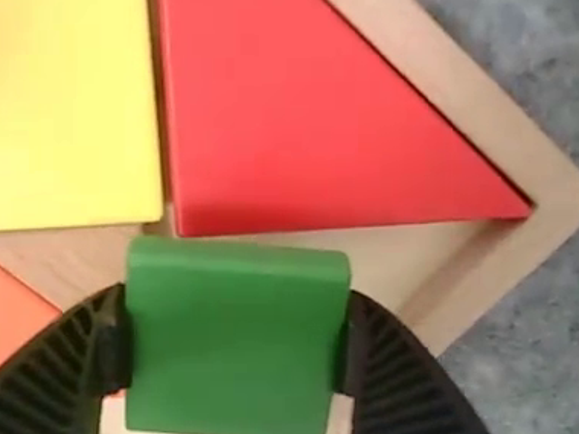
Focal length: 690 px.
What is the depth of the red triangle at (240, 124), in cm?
12.6
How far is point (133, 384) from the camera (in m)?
0.117
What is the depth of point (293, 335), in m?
0.112
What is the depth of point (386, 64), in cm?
12.5
